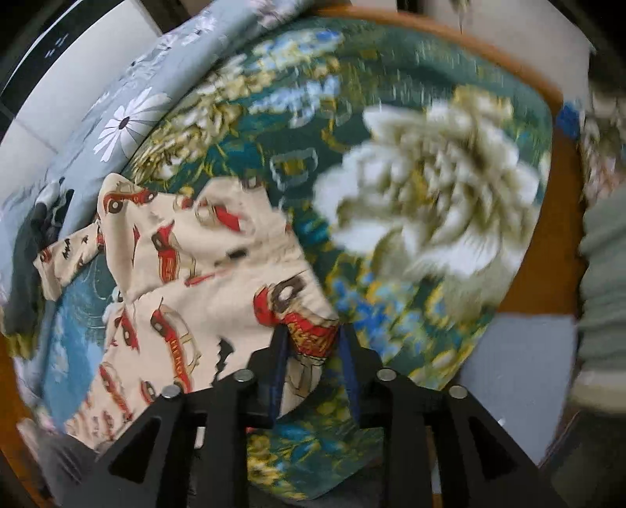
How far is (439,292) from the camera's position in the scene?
7.36 inches

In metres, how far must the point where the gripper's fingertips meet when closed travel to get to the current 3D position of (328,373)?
0.08

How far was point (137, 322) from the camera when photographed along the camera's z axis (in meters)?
0.20

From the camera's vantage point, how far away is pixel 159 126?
34.8cm

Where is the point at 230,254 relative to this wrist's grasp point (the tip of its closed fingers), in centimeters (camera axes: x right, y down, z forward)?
(-6.6, -4.8, 5.5)

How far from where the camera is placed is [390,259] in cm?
20.0

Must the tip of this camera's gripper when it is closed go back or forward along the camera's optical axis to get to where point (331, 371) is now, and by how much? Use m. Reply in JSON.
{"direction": "forward", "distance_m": 0.062}

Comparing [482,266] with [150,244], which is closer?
[482,266]

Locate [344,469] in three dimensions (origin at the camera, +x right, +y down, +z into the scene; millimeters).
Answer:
(30, 192, 169)

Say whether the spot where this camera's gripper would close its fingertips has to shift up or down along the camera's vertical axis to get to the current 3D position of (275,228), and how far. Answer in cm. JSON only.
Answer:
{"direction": "up", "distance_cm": 6.8}

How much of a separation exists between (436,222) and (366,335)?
0.395 ft

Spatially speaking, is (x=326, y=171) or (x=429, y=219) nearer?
(x=429, y=219)

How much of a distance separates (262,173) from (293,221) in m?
0.07

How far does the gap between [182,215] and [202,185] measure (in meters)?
0.08

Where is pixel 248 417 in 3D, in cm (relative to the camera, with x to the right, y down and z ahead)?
(-2.1, 4.9, 6.6)

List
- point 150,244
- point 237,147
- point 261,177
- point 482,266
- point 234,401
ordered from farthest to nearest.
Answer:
1. point 237,147
2. point 261,177
3. point 150,244
4. point 482,266
5. point 234,401

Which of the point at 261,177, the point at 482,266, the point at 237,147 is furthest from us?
the point at 237,147

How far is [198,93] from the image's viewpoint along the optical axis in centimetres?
35.0

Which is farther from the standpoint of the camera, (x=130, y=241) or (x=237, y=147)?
(x=237, y=147)

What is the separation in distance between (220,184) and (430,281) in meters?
0.23

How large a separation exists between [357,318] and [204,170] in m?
0.26

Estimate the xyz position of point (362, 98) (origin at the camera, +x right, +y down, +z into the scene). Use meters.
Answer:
(0.064, -0.217, 0.245)

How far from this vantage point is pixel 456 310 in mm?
182

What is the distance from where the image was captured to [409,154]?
0.22 m

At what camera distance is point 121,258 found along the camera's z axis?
218mm

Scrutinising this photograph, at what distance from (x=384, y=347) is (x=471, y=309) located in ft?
0.29

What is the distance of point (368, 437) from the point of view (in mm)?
173
